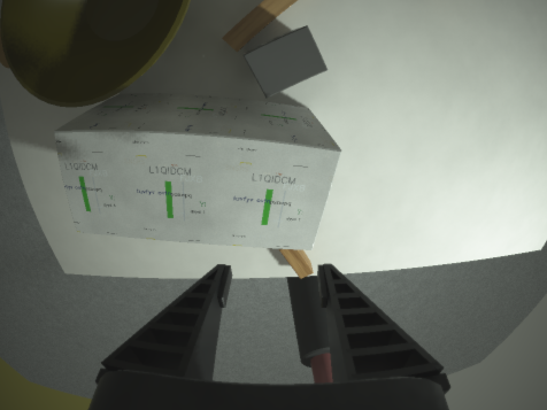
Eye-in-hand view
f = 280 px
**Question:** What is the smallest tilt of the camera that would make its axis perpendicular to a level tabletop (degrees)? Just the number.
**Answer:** 33

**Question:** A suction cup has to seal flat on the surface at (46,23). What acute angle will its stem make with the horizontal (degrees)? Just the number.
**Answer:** 34

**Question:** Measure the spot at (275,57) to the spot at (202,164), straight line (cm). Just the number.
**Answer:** 7.7

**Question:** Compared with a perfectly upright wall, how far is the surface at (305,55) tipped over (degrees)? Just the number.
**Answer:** 90

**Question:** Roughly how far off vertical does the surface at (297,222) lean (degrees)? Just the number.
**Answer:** 90

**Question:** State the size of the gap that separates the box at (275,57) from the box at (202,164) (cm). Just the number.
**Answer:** 1.6

